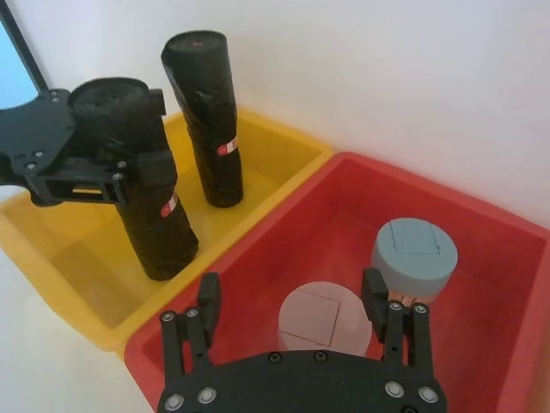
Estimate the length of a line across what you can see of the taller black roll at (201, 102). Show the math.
Actual span ≈ 16.0 cm
Edge pixels: (191, 32), (216, 206)
Span in pixels = √((216 - 191)² + (206 - 32)²) = 176 px
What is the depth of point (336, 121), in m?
0.317
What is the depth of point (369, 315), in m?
0.157
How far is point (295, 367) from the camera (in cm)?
10.6
